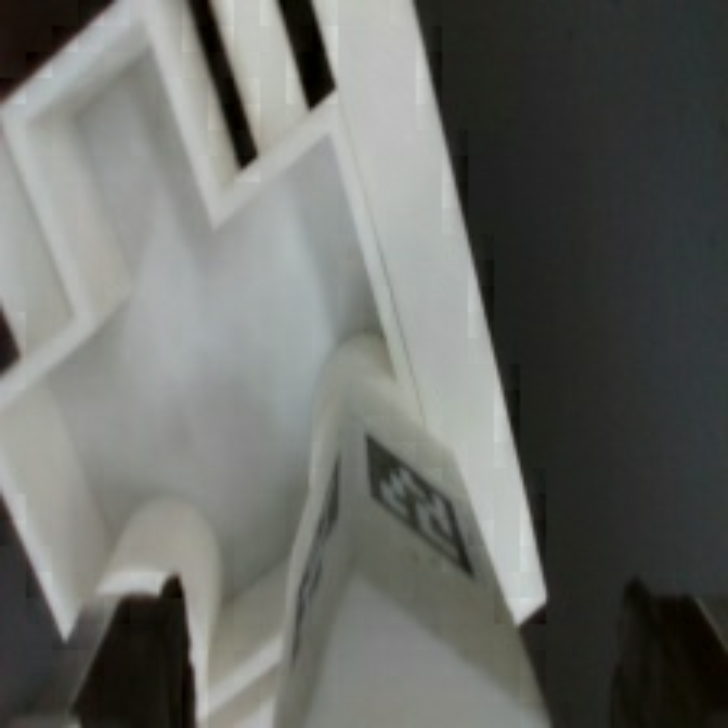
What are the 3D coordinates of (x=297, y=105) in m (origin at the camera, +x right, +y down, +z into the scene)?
(-0.019, -0.037, 0.132)

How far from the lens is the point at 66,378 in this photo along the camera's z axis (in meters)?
0.152

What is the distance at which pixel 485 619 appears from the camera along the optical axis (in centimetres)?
8.2

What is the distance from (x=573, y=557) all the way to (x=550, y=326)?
0.158 feet

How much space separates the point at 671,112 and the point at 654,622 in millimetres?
112

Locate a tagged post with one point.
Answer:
[411,495]

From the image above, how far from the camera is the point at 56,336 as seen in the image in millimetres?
127

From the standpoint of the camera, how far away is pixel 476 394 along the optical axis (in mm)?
134

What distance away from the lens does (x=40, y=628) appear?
166 millimetres

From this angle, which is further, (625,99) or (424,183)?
(625,99)

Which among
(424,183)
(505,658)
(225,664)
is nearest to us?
(505,658)

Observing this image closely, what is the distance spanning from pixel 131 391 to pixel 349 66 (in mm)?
87

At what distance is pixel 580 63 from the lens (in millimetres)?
151

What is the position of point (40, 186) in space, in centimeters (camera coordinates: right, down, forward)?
(-7.6, -2.2, 12.0)

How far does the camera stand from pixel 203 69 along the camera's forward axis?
13.9 cm

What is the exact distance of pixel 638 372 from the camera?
168mm

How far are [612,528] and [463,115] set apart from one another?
9.5 cm

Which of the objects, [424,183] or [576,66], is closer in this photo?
[424,183]
